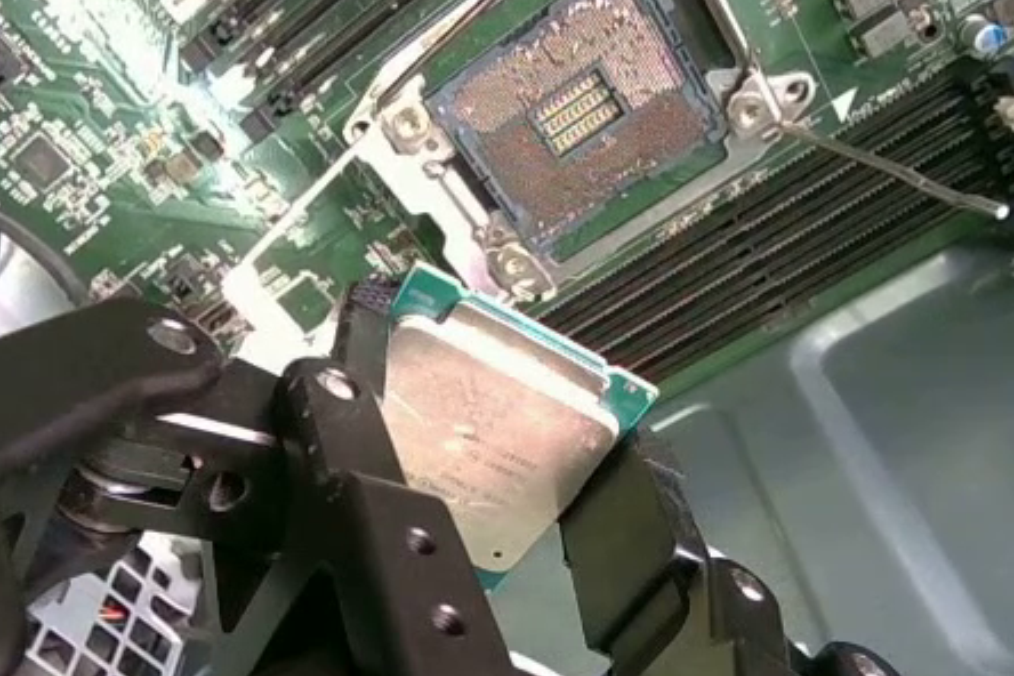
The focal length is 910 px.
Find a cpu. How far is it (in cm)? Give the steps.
Location: (494, 435)
Edge pixels: (388, 331), (577, 491)
Size in pixels = sqrt((577 - 388)^2 + (491 - 331)^2) = 248 px
Physical size ≈ 4.2 cm
Distance = focal length * physical size / size in pixels = 910 * 4.2 / 248 = 15.4 cm
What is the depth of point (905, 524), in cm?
20.0
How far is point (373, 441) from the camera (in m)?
0.11
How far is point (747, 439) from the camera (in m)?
0.25
